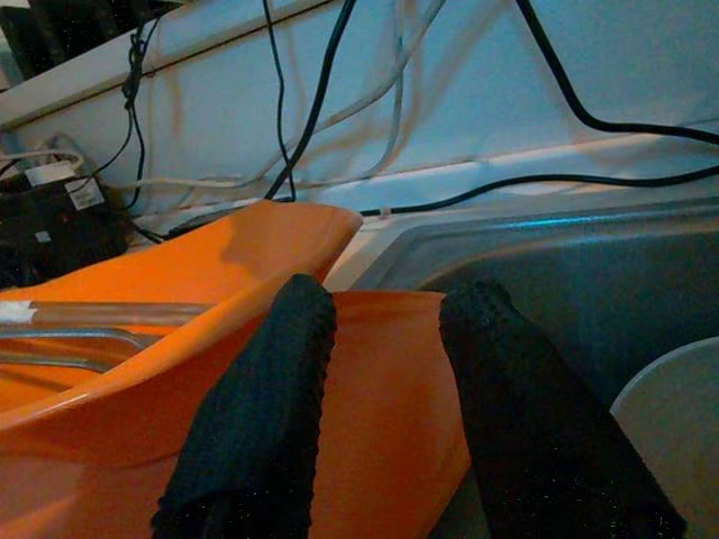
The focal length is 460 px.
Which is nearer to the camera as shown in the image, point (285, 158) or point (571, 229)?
point (571, 229)

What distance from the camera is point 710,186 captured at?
0.30m

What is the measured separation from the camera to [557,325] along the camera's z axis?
32.5cm

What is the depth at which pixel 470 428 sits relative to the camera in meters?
0.08

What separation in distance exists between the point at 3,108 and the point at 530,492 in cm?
79.8

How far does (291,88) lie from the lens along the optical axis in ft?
1.43

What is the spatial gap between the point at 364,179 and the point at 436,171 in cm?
7.8

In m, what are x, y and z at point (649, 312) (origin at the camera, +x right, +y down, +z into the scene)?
(0.196, 0.033, 0.302)

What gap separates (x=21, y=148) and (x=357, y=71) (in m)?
0.57

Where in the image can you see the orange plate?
[382,393]

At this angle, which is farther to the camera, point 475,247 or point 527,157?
point 527,157

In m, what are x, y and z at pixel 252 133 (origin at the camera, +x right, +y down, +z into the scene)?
(-0.113, -0.139, 0.480)

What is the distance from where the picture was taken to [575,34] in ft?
1.09

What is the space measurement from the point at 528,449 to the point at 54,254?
1.957 feet

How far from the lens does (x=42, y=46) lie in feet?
1.95

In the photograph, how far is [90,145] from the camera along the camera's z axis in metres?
0.60

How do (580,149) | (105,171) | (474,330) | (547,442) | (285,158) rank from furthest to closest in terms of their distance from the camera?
1. (105,171)
2. (285,158)
3. (580,149)
4. (474,330)
5. (547,442)

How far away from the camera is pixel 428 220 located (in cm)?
39.6
